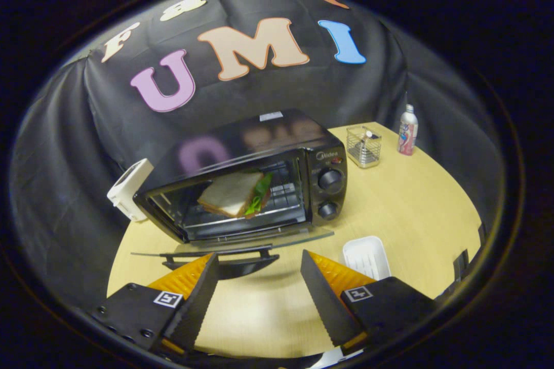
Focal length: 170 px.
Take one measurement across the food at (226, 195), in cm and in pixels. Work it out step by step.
Actual span ≈ 13.3 cm
Opposite edges: (201, 195), (270, 195)
Span in the image = 270 - 201 = 69 px
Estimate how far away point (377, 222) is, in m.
0.286
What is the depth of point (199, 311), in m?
0.071
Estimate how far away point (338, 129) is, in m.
0.637
